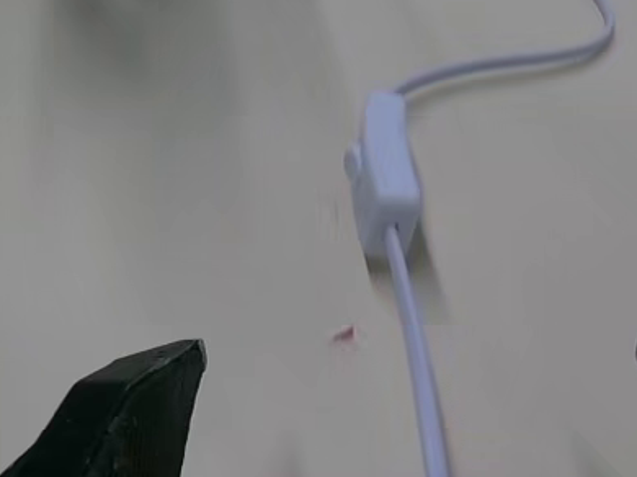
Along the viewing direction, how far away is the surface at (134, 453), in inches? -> I'd say 2.9 in.
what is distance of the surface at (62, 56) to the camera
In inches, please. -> Around 10.5 in.
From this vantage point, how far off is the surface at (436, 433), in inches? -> 6.8 in, roughly.
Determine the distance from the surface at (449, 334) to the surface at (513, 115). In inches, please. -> 4.1 in or so.
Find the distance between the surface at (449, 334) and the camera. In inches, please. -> 7.6 in.
